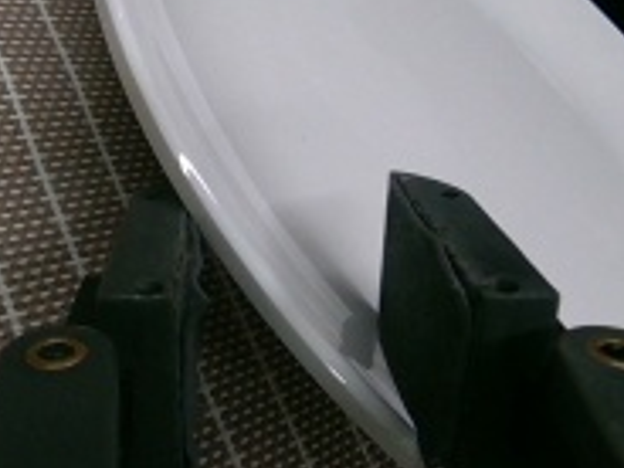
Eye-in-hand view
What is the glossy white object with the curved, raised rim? A white plate
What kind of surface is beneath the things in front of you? It is a brown woven-looking surface with thin, light grey lines.
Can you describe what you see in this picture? My two dark gripper fingers are positioned on either side of the rim of a white plate that rests on a brown woven surface.
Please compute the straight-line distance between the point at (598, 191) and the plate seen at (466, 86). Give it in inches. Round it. My estimate is 2 in.
